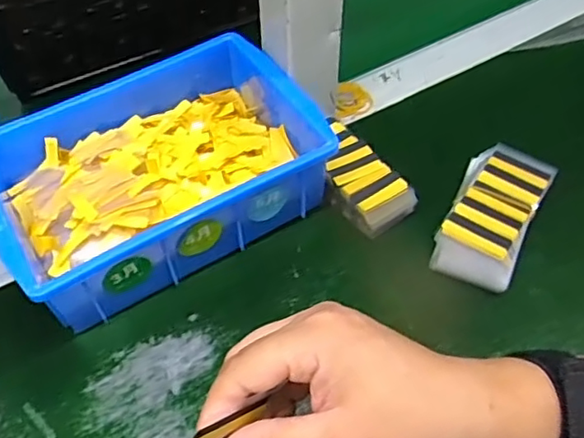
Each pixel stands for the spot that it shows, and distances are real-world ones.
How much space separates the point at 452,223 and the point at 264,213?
11.6cm

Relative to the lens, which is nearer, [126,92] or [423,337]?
[423,337]

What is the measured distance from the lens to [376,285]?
36.9cm

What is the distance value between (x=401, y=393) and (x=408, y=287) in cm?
14.3

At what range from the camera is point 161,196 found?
1.228 ft

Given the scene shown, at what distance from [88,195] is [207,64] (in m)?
0.13

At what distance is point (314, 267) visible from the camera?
382 millimetres

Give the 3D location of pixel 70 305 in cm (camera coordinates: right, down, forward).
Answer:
(-12.1, 4.7, 33.0)

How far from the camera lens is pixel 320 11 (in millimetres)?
372

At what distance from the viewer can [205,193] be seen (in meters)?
0.38

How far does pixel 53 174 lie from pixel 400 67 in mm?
287

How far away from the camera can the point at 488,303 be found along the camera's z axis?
359 millimetres

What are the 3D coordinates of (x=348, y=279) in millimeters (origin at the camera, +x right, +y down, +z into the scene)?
(35, 37, 375)

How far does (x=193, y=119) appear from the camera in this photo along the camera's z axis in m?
0.42

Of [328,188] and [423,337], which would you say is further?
[328,188]

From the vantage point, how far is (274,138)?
1.331 ft

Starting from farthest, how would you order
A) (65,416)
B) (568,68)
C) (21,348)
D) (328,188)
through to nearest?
(568,68) > (328,188) > (21,348) > (65,416)

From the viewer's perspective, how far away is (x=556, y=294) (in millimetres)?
372

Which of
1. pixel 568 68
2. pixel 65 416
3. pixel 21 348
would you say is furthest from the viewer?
pixel 568 68

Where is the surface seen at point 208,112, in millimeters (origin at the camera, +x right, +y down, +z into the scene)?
(-59, -75, 425)

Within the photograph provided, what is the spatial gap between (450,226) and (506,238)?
0.03 metres

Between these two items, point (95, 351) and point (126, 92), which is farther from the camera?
point (126, 92)
